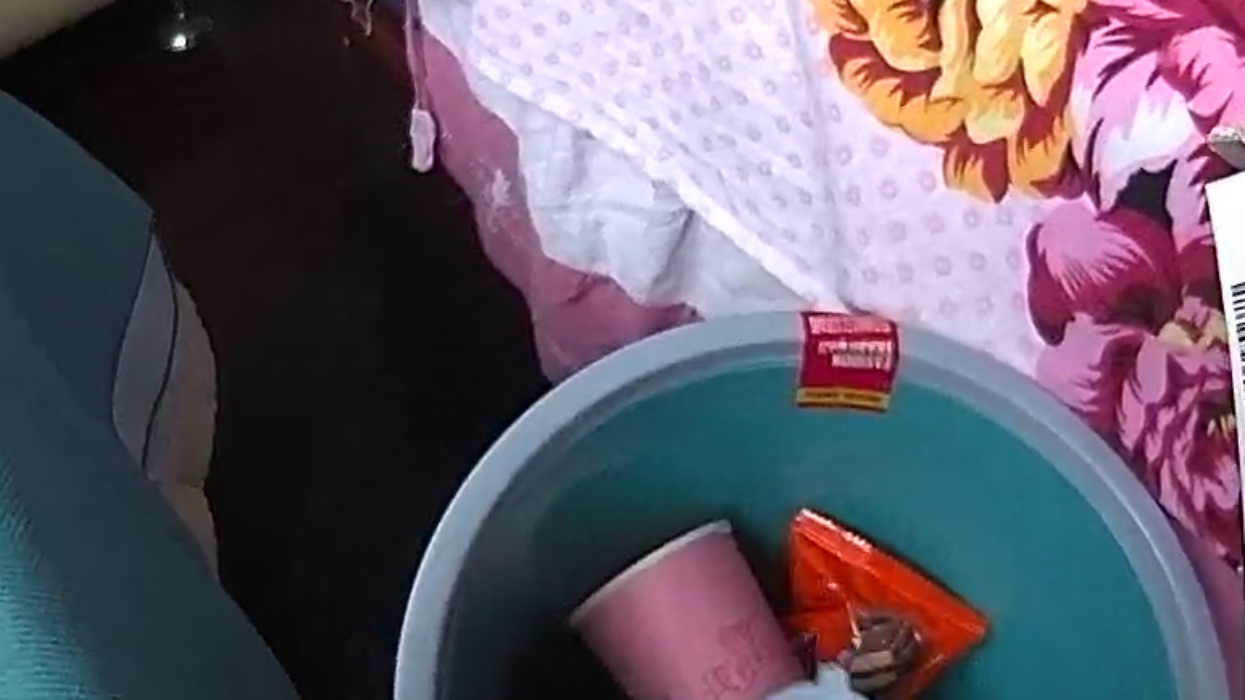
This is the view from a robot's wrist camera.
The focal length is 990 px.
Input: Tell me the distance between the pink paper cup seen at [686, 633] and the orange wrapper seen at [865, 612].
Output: 0.07 m
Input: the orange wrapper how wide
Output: 0.05 m
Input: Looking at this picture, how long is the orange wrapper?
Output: 0.07 m
